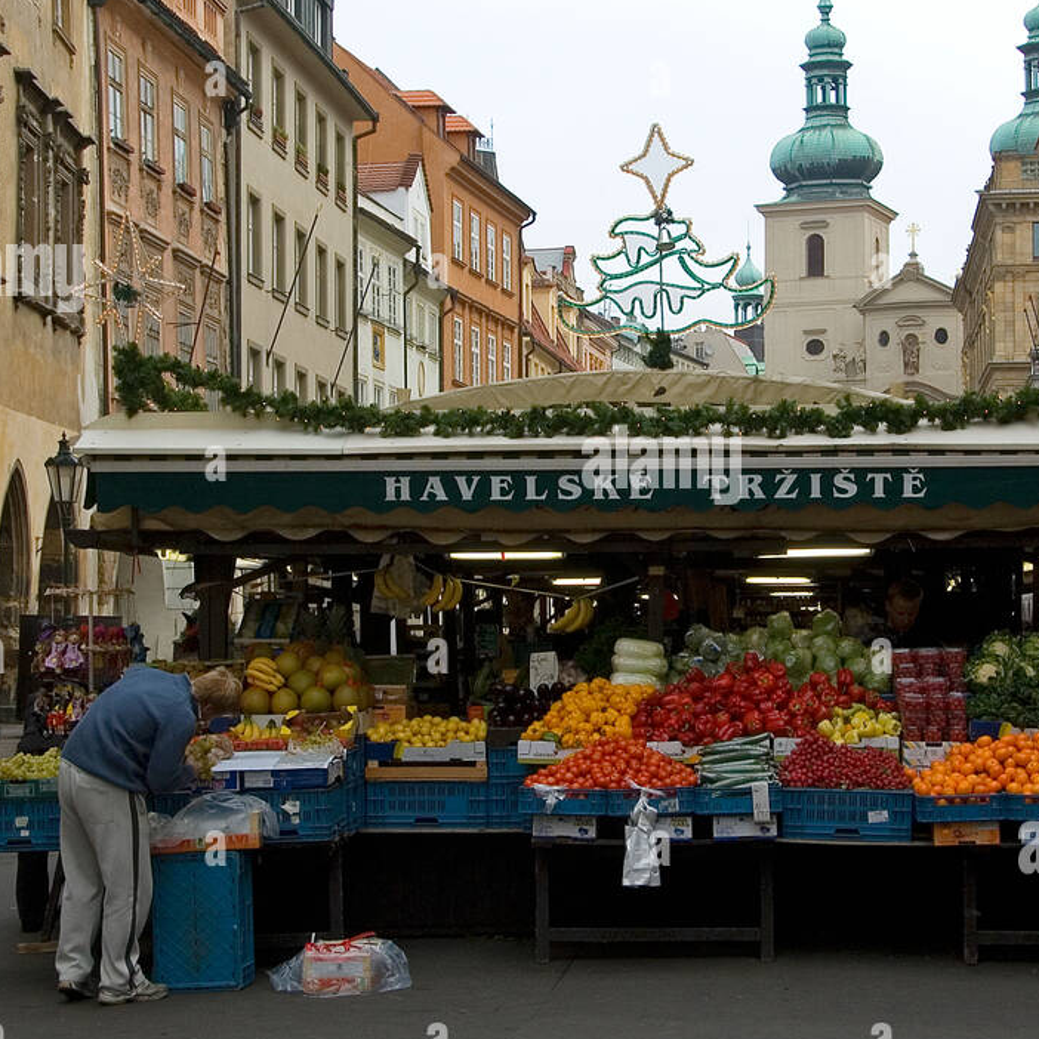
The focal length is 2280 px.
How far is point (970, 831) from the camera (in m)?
10.812
